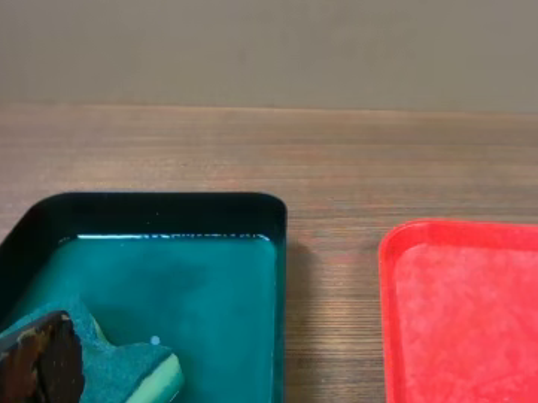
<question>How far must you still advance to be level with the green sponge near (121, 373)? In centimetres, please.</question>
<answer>9.7 centimetres.</answer>
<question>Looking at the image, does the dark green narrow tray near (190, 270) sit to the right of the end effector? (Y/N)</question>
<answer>N.</answer>
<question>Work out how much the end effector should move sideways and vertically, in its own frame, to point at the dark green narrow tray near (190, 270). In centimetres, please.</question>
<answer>9.4 centimetres left; 14.6 centimetres down.</answer>
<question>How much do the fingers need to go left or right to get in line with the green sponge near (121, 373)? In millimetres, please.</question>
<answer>99 millimetres left.</answer>
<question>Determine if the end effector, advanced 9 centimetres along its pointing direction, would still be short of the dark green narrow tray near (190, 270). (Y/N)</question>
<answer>Y.</answer>
